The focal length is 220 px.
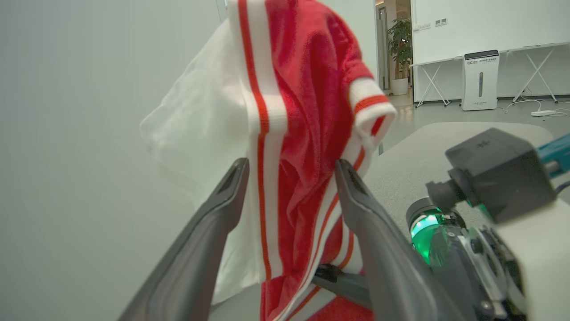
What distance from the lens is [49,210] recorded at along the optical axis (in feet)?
1.330

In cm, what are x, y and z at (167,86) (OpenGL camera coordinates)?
(-29.5, 16.9, -54.0)

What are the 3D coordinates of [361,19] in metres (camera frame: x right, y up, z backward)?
(0.376, 0.674, -1.075)

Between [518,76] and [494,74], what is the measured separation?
1.470 ft

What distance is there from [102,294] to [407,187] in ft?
2.531

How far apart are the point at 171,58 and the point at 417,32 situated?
352.6 cm

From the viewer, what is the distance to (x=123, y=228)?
19.68 inches

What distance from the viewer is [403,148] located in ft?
2.717

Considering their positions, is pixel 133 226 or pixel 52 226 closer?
pixel 52 226

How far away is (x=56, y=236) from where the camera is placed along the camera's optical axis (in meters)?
0.415

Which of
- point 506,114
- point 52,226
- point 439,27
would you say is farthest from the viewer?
point 439,27

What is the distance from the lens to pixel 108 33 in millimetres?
443

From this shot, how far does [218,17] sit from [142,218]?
22.47 inches

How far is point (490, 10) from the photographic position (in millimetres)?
2371

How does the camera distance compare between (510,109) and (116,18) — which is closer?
(116,18)

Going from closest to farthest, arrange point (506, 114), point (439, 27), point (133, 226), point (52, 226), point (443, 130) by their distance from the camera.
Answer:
point (52, 226) < point (133, 226) < point (443, 130) < point (506, 114) < point (439, 27)

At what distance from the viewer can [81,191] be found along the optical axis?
44.0 cm

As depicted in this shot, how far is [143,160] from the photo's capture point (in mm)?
518

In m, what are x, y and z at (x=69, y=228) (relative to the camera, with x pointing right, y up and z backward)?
(-0.447, -0.152, -0.430)

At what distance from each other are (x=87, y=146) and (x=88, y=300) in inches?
13.52

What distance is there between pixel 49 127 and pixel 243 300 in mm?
684

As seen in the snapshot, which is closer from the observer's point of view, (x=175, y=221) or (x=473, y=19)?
(x=175, y=221)

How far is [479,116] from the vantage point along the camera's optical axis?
2328 millimetres
